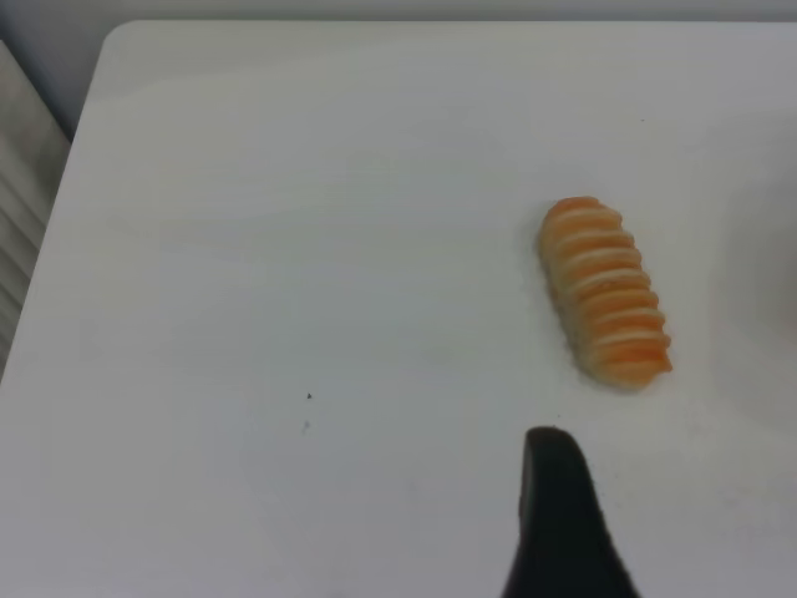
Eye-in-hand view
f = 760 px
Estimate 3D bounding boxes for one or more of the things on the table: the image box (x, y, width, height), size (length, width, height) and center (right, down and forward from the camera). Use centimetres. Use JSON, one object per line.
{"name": "orange bread roll", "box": [538, 197, 133, 192], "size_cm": [14.0, 5.9, 4.0], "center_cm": [13.8, -0.3, 52.5]}

